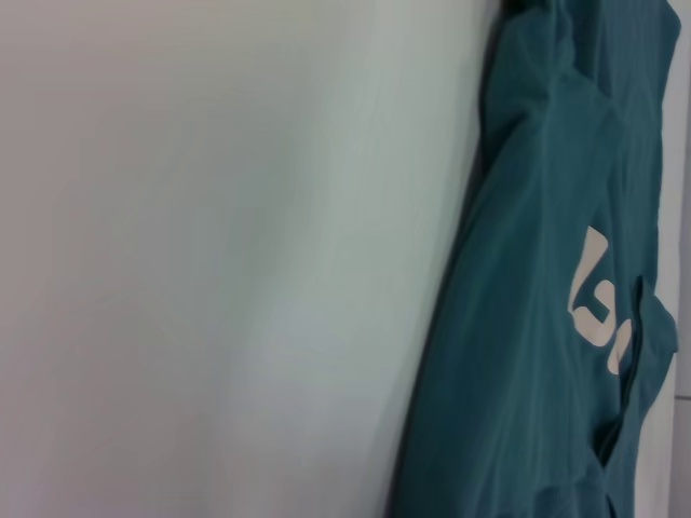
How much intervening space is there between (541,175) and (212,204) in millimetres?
152

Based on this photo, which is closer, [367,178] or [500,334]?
[367,178]

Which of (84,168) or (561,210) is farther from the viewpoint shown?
(561,210)

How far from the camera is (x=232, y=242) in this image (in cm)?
13.0

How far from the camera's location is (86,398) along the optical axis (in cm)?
10.2

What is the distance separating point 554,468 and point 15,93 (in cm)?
27.4

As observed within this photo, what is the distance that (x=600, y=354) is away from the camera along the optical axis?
0.390m

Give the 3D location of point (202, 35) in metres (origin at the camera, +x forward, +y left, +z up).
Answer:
(0.123, 0.025, 0.042)

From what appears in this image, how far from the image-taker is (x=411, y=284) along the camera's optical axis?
0.200 m

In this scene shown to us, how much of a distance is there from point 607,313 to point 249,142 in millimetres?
306

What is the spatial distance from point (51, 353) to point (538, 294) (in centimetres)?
17.8

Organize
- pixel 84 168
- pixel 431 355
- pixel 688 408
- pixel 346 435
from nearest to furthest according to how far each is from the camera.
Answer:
pixel 84 168, pixel 346 435, pixel 431 355, pixel 688 408

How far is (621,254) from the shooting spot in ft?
1.374

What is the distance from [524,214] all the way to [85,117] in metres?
0.168

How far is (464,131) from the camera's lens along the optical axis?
23.6 centimetres

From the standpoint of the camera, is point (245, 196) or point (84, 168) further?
point (245, 196)

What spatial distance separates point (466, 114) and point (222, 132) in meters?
0.132

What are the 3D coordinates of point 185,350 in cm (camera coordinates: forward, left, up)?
(11.9, 2.8, -1.6)

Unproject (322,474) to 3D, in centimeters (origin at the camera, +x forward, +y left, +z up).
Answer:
(15.8, 0.4, -5.0)

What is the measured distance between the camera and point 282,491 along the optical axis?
0.474 ft

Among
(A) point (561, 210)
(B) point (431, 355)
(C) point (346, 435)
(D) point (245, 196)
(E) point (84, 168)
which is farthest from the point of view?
(A) point (561, 210)

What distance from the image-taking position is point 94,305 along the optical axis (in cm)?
10.3

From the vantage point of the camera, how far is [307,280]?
0.152m
